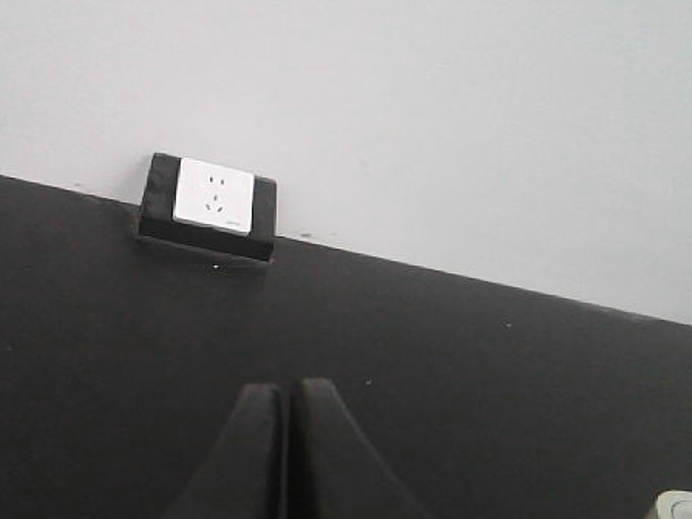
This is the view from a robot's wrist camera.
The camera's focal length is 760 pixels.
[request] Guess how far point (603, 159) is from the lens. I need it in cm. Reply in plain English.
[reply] Around 97.4 centimeters.
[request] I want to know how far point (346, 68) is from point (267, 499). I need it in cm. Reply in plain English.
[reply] Around 80.4 centimeters, point to point.
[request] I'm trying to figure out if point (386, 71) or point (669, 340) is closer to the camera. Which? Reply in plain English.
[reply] That's point (386, 71).
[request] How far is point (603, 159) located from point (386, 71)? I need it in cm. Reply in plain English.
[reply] I get 30.6 centimeters.
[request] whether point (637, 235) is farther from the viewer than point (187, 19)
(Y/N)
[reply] Y
